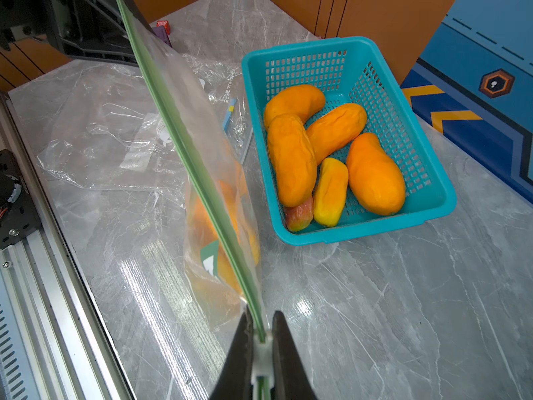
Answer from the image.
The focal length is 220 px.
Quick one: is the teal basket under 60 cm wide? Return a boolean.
True

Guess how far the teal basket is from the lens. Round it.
47 cm

